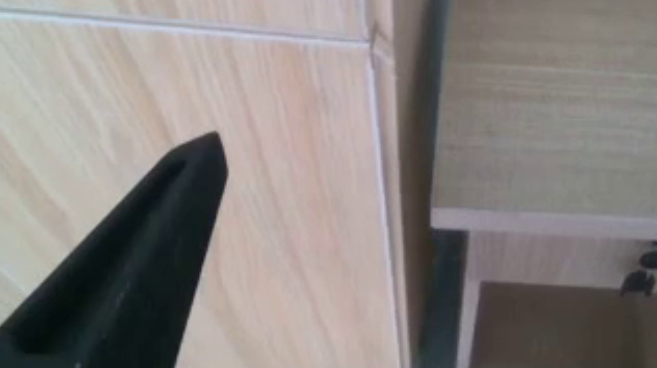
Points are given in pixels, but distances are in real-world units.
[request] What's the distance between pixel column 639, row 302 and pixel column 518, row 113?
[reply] Approximately 624 millimeters.
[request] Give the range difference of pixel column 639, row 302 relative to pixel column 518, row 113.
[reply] Approximately 483 millimeters.
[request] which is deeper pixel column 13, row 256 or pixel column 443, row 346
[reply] Pixel column 443, row 346.
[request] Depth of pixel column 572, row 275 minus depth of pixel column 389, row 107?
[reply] Approximately 85 millimeters.
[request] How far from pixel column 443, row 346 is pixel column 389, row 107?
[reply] Approximately 750 millimeters.
